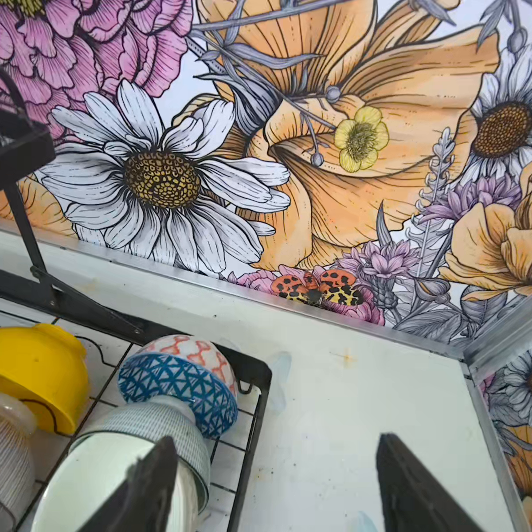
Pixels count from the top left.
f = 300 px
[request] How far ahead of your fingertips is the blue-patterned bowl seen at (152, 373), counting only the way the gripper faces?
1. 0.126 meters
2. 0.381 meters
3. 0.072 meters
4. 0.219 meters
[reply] 1. 0.126 meters
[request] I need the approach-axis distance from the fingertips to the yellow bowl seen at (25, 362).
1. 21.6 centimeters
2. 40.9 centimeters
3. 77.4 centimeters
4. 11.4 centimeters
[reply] 4. 11.4 centimeters
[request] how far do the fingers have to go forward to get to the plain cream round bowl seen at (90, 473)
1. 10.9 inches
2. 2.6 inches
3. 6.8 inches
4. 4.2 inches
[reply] 2. 2.6 inches
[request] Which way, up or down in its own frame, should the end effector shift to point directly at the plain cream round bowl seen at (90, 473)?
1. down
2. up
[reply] 1. down
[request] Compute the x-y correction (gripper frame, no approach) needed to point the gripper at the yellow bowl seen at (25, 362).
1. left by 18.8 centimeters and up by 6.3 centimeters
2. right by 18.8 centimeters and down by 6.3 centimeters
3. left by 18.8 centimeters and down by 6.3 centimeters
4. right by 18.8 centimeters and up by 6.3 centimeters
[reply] 3. left by 18.8 centimeters and down by 6.3 centimeters
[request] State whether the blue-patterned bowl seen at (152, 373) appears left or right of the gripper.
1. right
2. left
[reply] 2. left
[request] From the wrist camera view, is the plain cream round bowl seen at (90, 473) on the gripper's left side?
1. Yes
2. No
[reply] 1. Yes
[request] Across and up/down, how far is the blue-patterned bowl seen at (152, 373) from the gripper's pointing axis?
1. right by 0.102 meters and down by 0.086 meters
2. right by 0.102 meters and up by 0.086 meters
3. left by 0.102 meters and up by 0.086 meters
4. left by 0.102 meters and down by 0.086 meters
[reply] 4. left by 0.102 meters and down by 0.086 meters
